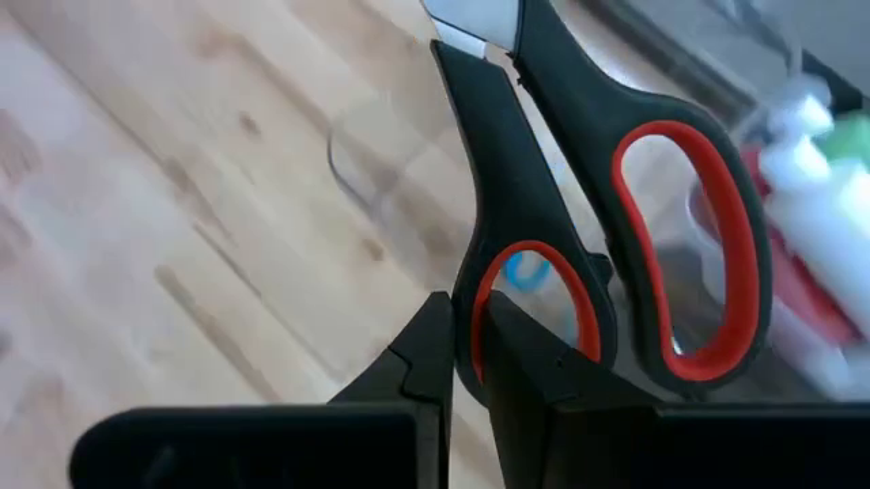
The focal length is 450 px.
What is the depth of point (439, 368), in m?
0.068
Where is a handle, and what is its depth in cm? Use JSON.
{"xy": [602, 114], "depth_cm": 9.4}
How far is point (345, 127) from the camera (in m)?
0.355
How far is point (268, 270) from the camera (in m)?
0.326
